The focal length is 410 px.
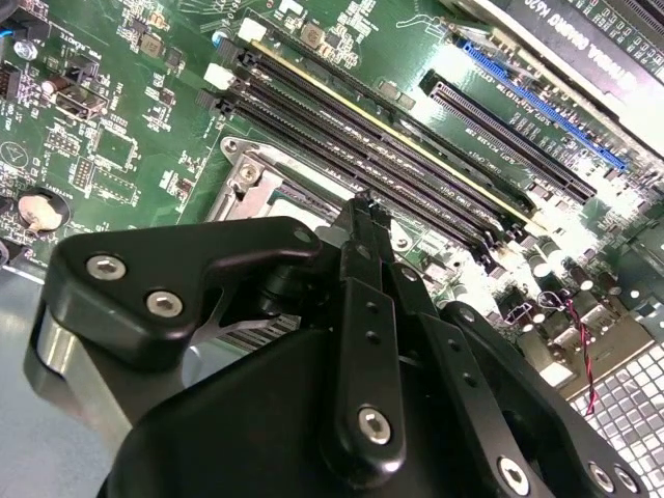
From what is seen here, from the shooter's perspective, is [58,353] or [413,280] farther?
[413,280]

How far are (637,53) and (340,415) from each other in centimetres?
18.1

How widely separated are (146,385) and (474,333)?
0.080 m

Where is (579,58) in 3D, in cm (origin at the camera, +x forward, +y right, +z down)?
(9.7, 6.0, -4.5)

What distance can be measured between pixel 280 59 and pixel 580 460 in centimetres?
13.2

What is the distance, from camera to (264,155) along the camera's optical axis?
7.18 inches

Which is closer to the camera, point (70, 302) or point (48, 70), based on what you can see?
point (70, 302)

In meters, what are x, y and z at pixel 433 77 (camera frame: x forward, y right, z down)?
(0.163, 0.041, -0.068)

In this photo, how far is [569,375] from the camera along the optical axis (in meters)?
0.214

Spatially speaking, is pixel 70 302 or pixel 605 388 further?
pixel 605 388

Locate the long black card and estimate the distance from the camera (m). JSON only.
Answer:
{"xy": [582, 35], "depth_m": 0.095}

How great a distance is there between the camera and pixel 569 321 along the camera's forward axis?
0.217 meters

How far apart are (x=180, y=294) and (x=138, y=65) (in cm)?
13.3

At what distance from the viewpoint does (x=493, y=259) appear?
0.192 meters

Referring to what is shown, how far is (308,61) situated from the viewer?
0.491 feet

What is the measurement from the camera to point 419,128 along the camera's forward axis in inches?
6.89

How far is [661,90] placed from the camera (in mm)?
101

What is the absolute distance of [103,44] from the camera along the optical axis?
6.38 inches
